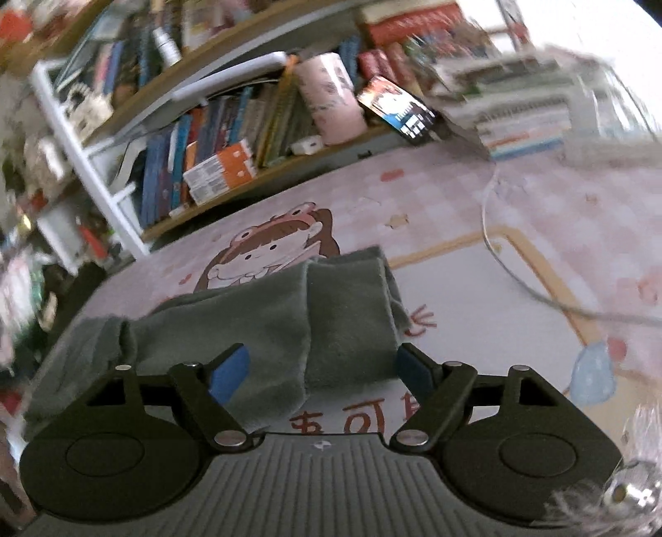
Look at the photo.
the pink cartoon-print table cover at pixel (476, 289) distance to camera: 19 centimetres
the spot at pixel (254, 184) depth from viewpoint: 58 centimetres
nearer the camera, the spot at pixel (102, 165) or the spot at pixel (186, 257): the spot at pixel (186, 257)
d_depth(the spot at pixel (188, 215), the spot at pixel (255, 222)): 14 centimetres
the spot at pixel (267, 105)/the spot at pixel (450, 163) farther from lens: the spot at pixel (267, 105)
the pink cartoon-print table cover at pixel (476, 289) to the spot at pixel (188, 215) dist: 61 centimetres
